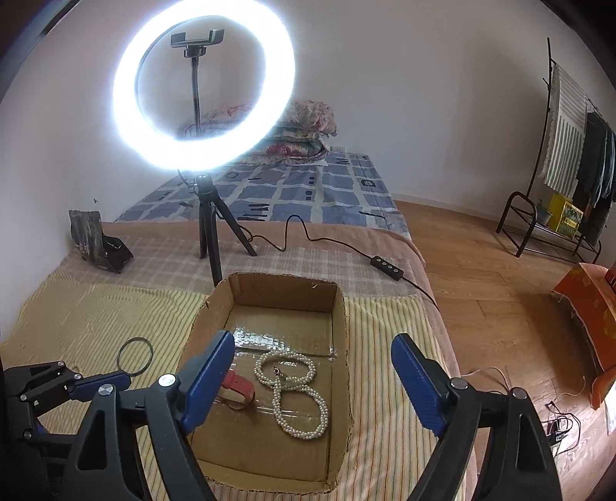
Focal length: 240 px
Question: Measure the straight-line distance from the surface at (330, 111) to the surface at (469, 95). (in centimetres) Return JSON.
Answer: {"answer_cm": 104.4}

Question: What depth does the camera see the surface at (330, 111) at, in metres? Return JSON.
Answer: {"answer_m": 0.991}

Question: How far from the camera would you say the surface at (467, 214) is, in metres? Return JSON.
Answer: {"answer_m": 1.557}

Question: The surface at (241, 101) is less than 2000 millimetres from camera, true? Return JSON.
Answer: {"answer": true}

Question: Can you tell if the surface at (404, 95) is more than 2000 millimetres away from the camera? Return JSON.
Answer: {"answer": false}

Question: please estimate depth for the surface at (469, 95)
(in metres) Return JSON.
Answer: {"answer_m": 0.989}

